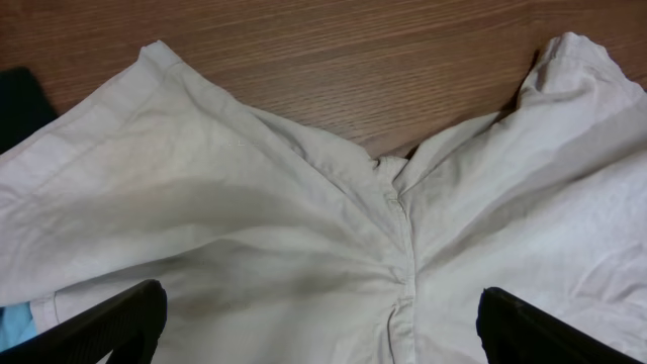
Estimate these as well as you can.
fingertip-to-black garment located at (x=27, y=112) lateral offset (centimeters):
left by 23.6
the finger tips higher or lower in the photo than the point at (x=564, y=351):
higher
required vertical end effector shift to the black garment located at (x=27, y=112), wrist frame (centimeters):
up by 0.9
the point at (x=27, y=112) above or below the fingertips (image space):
above
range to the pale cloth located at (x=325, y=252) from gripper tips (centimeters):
20.0
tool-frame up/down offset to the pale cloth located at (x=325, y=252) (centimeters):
down by 11.2
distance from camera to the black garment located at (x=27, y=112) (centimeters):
25.8
